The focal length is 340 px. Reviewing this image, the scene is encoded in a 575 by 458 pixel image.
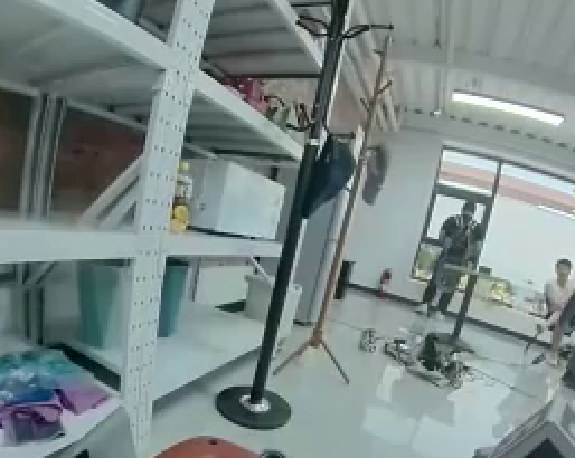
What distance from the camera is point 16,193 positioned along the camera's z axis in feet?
3.285

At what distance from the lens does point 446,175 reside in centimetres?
499.2

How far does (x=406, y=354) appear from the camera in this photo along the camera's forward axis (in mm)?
2129

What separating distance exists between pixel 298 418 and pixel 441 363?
3.987ft

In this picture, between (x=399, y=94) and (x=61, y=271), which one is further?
(x=399, y=94)

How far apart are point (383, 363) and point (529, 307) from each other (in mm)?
3984

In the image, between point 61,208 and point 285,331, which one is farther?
point 285,331

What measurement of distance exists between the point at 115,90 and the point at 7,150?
1.375 feet

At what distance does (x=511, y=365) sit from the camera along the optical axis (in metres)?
2.726

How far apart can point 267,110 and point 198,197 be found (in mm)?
522

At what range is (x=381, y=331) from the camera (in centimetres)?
282.2

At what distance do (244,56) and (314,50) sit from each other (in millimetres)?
362

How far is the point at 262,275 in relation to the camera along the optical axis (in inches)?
68.36

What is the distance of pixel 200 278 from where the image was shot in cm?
202.2

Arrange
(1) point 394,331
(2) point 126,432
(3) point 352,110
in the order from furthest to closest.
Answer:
(3) point 352,110, (1) point 394,331, (2) point 126,432

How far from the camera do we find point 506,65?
309.0cm

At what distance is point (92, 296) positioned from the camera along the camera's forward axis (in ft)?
3.147

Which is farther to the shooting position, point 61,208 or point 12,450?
point 61,208

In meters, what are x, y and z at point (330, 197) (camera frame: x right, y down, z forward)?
(0.140, -0.106, 1.156)

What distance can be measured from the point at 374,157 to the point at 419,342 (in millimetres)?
1445

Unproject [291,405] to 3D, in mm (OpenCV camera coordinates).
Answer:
(25, 707, 1233)

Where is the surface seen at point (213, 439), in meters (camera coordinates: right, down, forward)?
(-0.084, 0.234, 0.323)

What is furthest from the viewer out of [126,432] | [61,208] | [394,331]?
[394,331]
